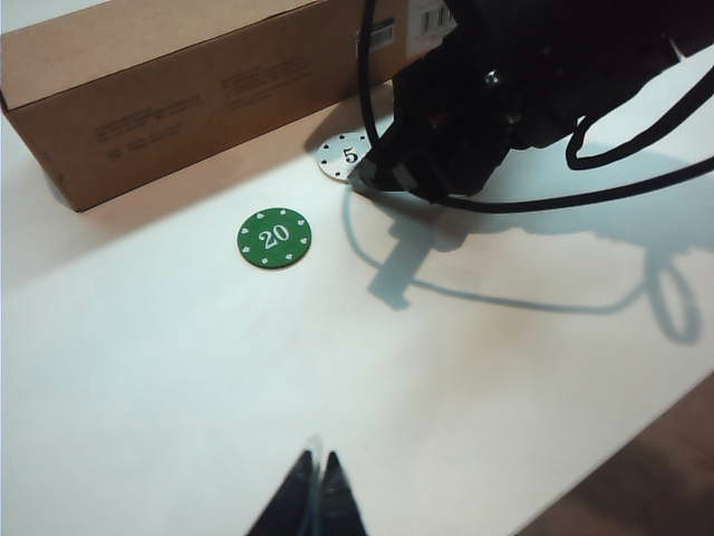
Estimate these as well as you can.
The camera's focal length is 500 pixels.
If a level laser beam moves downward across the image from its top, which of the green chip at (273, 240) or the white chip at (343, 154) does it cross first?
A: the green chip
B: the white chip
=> B: the white chip
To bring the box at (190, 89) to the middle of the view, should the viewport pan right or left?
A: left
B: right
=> A: left
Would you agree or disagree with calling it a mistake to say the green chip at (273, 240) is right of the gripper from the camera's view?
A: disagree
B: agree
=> B: agree
